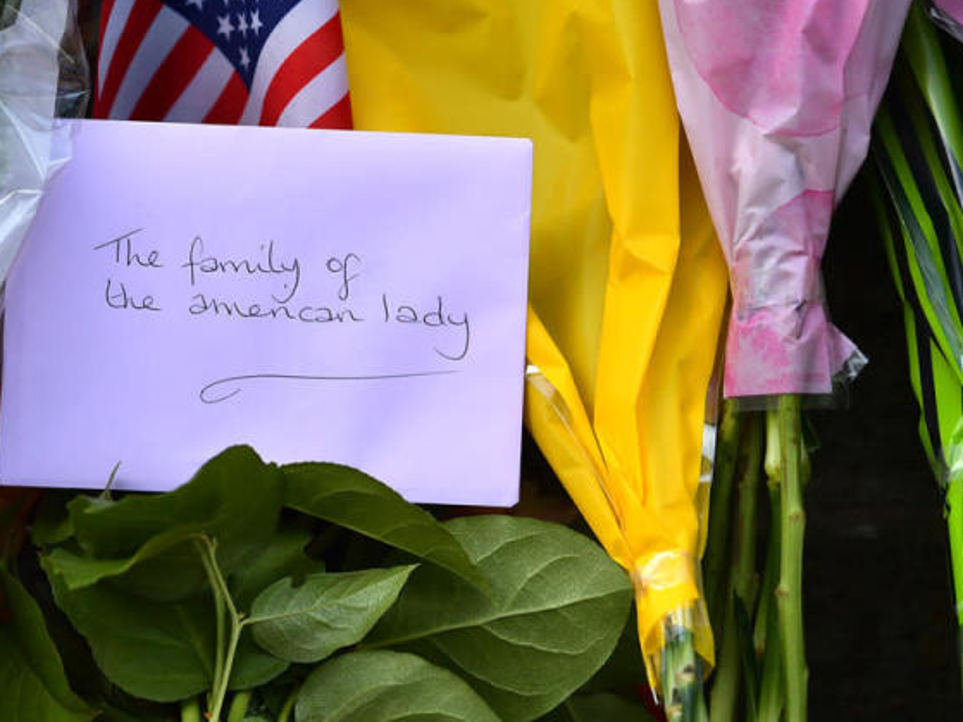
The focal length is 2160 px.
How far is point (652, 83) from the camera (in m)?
0.708
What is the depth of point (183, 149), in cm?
69.4
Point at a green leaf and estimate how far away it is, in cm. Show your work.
Position in the image: (159, 643)
Opposite edges: (54, 600), (276, 678)
Apparent size = √((276 − 54)² + (678 − 600)²) = 235 px
True size ≈ 6.9 cm
Depth = focal length × true size ÷ apparent size = 2160 × 6.9 ÷ 235 = 63.4 cm
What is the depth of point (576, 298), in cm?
72.7
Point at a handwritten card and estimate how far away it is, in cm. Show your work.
Position in the image: (273, 307)
Opposite edges: (9, 323), (521, 297)
Apparent size = √((521 − 9)² + (323 − 297)²) = 513 px
True size ≈ 16.4 cm
Depth = focal length × true size ÷ apparent size = 2160 × 16.4 ÷ 513 = 69.1 cm
